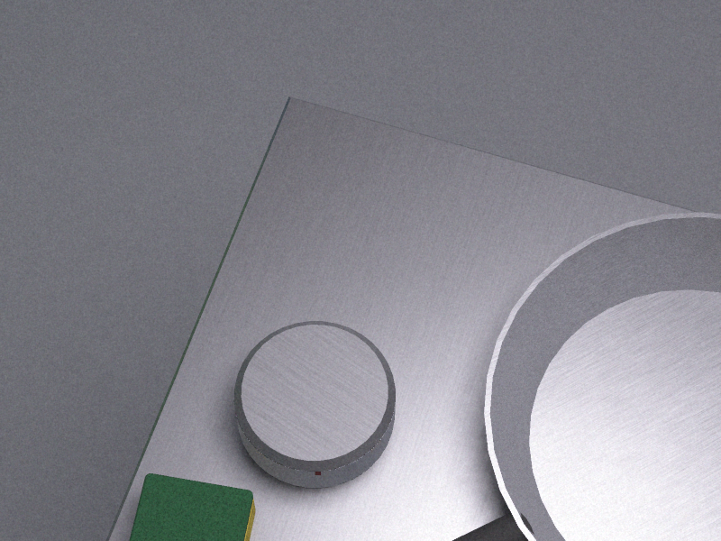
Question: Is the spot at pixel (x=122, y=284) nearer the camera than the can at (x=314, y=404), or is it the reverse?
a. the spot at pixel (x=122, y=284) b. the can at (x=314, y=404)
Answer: b. the can at (x=314, y=404)

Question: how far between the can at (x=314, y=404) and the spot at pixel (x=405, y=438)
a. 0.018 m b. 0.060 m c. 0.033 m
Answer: b. 0.060 m

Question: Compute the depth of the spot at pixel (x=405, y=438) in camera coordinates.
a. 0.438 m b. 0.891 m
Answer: b. 0.891 m

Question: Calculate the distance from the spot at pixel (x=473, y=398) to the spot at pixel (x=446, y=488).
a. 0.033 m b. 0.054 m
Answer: b. 0.054 m

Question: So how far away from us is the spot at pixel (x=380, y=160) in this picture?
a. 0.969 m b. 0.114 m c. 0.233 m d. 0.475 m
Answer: a. 0.969 m

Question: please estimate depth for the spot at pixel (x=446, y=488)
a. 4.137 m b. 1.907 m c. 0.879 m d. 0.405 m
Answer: c. 0.879 m

